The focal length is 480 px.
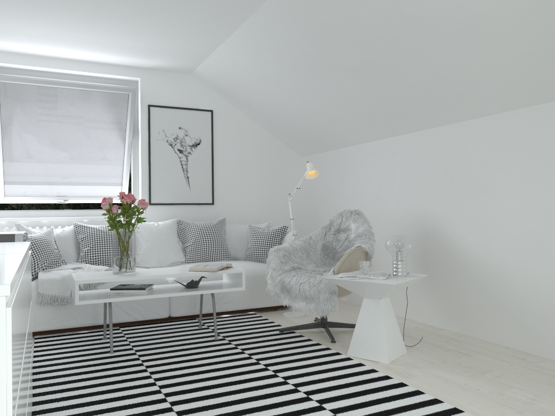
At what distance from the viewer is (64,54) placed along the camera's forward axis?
182 inches

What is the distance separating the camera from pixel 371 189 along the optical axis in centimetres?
468

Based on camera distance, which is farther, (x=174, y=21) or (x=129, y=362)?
(x=174, y=21)

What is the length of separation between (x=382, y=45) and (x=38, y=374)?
120 inches

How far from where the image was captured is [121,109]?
16.5ft

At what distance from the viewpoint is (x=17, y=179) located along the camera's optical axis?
16.3ft

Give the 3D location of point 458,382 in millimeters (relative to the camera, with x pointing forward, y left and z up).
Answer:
(2656, -999, -963)

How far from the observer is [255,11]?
12.1ft

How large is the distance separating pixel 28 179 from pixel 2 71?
108cm

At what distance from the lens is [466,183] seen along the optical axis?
3.63 m

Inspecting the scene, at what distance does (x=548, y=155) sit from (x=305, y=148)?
2.95 metres

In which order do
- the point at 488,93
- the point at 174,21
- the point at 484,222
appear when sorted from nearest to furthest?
the point at 488,93
the point at 484,222
the point at 174,21

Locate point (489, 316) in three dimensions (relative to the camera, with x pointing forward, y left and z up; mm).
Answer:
(3455, -1521, -777)

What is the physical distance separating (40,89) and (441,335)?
13.8 ft

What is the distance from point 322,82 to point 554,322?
2.51 metres

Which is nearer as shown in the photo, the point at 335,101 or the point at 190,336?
the point at 190,336

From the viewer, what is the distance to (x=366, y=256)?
13.3ft

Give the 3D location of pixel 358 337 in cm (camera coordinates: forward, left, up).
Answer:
(313, -53, -84)

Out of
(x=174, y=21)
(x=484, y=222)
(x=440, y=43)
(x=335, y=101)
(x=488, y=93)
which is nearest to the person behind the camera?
(x=440, y=43)

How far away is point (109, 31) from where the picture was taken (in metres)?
4.05

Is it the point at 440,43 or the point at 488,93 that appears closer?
the point at 440,43

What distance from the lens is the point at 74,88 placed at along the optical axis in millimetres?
4717

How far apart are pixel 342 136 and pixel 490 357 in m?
2.56
